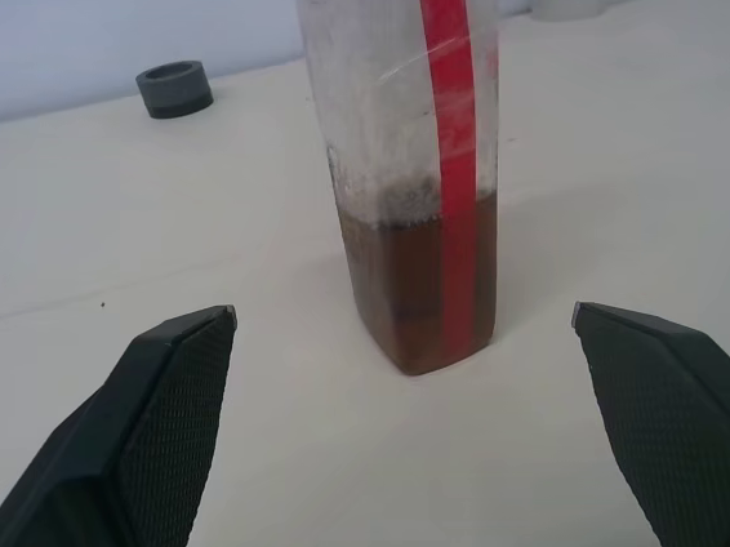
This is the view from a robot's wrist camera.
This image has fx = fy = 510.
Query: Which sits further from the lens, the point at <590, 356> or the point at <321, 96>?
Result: The point at <321, 96>
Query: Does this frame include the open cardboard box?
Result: No
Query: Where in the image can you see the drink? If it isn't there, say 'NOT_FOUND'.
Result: <418, 285>
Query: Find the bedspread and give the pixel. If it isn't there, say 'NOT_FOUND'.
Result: NOT_FOUND
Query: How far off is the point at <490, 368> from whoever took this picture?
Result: Roughly 201 millimetres
